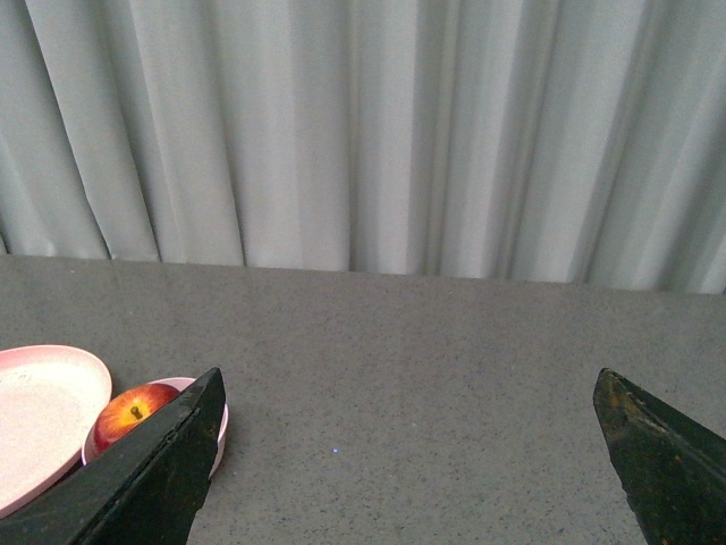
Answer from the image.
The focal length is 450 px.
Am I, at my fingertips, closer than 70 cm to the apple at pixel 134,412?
Yes

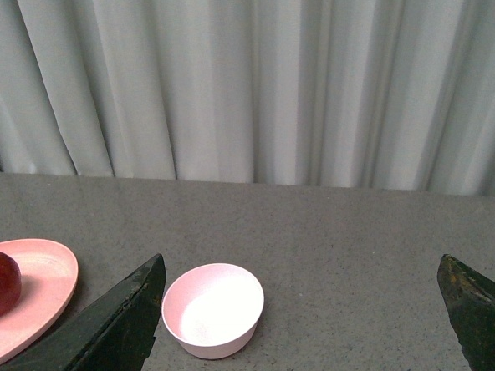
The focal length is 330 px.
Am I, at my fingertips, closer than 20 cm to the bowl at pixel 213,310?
No

